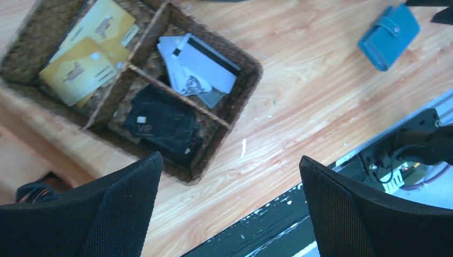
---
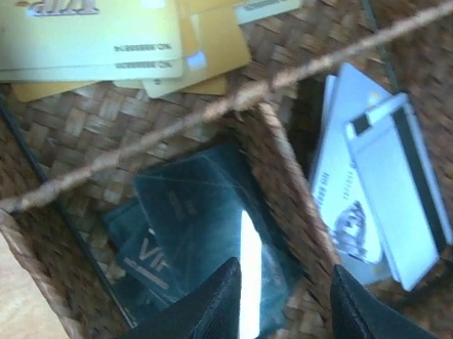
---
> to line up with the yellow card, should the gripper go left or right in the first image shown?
left
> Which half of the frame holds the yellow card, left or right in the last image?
left
